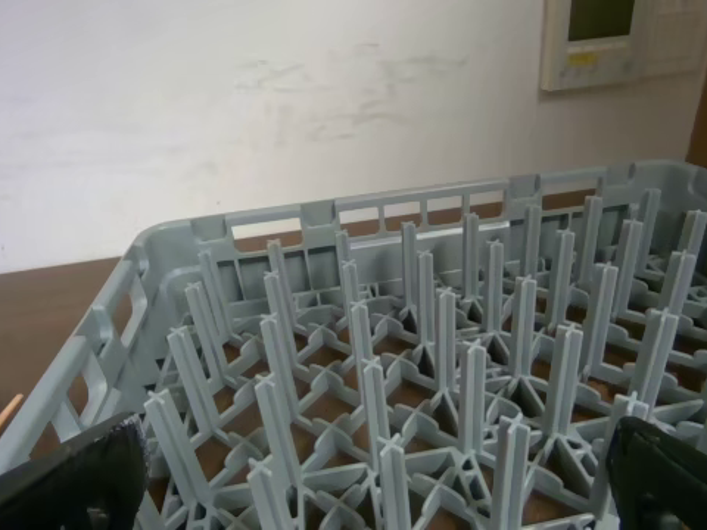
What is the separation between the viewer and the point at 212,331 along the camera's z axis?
35.1 cm

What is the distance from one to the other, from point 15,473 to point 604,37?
70.6 cm

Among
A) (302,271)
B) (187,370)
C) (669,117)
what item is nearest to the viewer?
(187,370)

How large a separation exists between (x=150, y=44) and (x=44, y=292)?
0.303 metres

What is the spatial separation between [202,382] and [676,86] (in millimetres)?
706

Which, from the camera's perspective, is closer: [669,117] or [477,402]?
[477,402]

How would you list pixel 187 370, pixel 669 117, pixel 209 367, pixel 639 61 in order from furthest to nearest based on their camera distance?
pixel 669 117, pixel 639 61, pixel 209 367, pixel 187 370

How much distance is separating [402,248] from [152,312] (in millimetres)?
209

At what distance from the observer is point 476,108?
23.83 inches

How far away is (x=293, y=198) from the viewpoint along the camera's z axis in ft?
2.043

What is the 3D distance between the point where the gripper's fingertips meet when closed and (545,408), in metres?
0.228

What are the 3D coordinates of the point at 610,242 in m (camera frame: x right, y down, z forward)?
(0.259, -0.023, 0.470)

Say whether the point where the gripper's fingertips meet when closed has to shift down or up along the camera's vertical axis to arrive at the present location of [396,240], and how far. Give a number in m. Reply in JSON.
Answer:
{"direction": "up", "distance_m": 0.057}

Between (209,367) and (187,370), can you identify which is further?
(209,367)

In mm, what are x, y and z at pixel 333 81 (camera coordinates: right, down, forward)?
(-23, -218, 567)

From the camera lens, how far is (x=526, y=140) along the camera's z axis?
0.634m

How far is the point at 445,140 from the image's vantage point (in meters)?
0.618

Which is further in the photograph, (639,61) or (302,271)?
(639,61)

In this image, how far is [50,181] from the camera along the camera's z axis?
0.572m

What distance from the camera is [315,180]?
61.7 centimetres

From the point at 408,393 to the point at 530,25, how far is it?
481mm

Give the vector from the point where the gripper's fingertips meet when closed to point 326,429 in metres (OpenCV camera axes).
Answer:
(-0.020, 0.068, 0.204)

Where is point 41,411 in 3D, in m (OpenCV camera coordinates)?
(-0.148, 0.070, 0.232)

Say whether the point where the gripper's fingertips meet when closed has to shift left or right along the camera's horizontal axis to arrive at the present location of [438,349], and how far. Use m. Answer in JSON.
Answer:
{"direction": "right", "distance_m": 0.053}

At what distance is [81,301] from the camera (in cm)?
53.0

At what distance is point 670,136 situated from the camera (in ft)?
2.173
